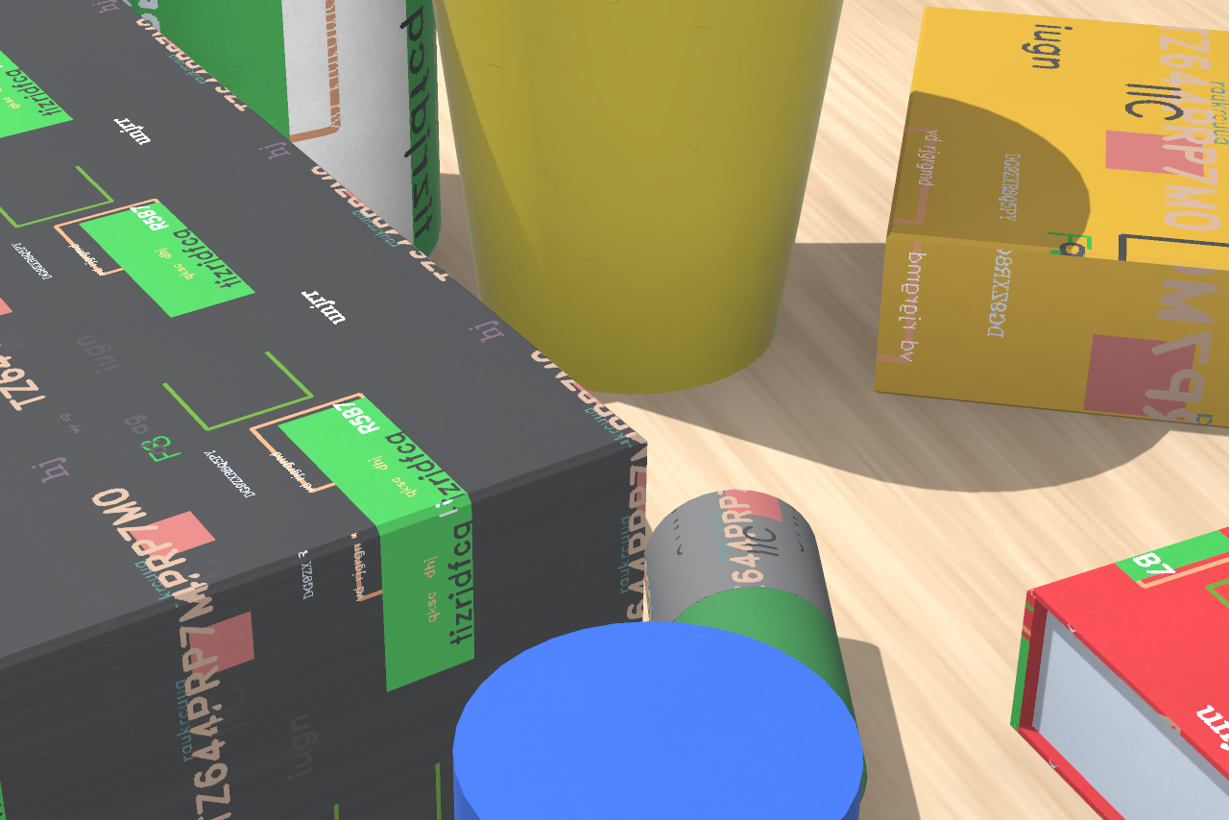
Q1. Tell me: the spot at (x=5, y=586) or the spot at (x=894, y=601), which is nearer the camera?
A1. The spot at (x=5, y=586).

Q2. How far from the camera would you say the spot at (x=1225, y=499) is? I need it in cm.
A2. 42cm.

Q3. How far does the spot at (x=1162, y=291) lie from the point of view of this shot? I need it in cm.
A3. 42cm.

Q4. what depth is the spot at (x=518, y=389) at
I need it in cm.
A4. 29cm.

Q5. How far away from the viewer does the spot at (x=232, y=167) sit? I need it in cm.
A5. 33cm.

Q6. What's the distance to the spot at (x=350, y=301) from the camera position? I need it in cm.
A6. 30cm.

